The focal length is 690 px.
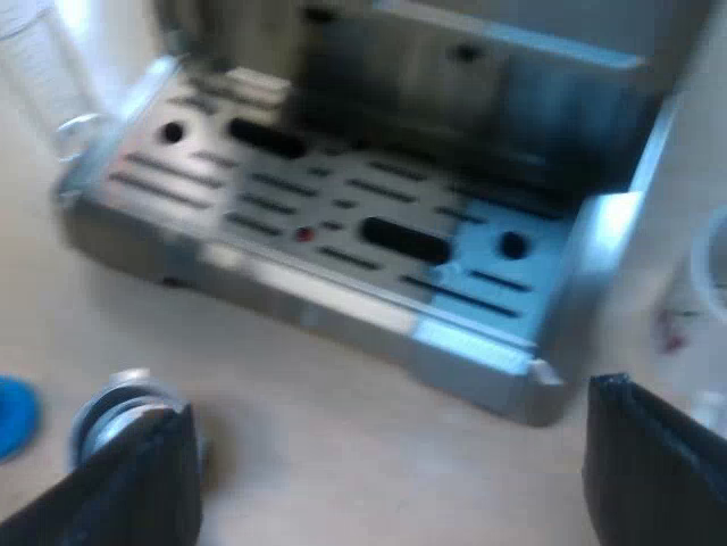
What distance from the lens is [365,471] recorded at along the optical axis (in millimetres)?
381

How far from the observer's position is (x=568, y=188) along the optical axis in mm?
392

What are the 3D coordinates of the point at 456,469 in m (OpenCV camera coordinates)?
(0.045, 0.100, 0.378)

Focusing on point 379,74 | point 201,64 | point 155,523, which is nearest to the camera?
point 155,523

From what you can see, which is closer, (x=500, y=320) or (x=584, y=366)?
(x=500, y=320)

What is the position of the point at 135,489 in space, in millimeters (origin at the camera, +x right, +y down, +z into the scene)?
(-29, 25, 86)

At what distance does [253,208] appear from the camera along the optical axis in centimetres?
40.2

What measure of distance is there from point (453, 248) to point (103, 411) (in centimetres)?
19.7

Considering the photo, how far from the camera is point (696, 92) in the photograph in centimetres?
49.2

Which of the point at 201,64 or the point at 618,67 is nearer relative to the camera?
the point at 618,67

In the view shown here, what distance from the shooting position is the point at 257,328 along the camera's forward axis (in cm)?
42.8

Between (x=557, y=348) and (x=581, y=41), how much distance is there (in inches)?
5.77

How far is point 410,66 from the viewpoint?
383mm

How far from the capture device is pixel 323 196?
402mm

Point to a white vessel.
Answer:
(710, 266)

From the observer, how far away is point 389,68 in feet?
1.287

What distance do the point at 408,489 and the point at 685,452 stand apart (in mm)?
306

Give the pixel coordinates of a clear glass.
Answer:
(40, 68)

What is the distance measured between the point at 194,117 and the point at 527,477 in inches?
11.52
